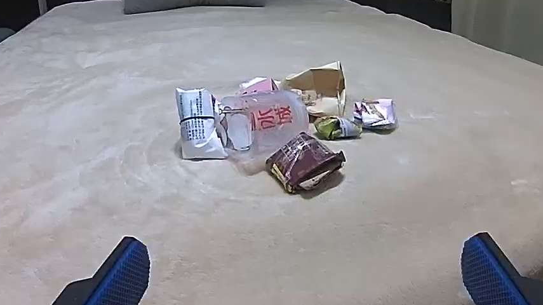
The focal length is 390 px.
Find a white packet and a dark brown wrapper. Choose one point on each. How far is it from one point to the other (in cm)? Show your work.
White packet: at (198, 122), depth ≈ 39.4 cm
Dark brown wrapper: at (304, 164), depth ≈ 34.3 cm
Gap across the image ≈ 11.6 cm
Depth gap = 39.4 − 34.3 = 5.1 cm
Distance = √(gap across the image² + depth gap²) = √(11.6² + 5.1²) = 12.7 cm
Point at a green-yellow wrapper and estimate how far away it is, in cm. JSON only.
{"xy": [338, 127], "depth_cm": 43.0}
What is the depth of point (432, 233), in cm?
31.7
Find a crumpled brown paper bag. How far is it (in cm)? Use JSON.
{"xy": [322, 88], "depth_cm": 51.1}
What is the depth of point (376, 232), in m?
0.312
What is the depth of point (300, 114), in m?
0.391
